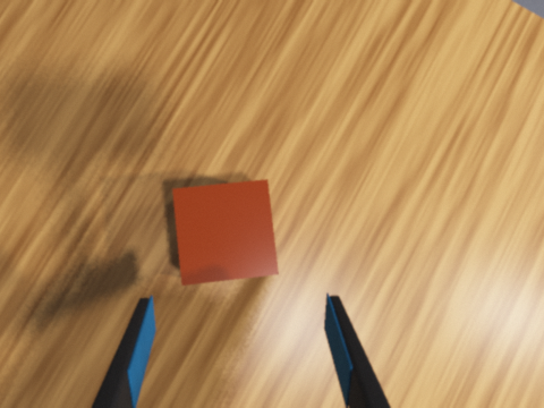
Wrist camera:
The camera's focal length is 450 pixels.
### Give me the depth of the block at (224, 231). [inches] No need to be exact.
8 in

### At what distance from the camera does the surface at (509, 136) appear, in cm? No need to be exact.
27 cm

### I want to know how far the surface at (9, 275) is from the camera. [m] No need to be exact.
0.23 m

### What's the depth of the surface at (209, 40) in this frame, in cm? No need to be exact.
26 cm

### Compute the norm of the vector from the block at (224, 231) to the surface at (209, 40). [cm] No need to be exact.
12 cm

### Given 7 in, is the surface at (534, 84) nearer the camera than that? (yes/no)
No

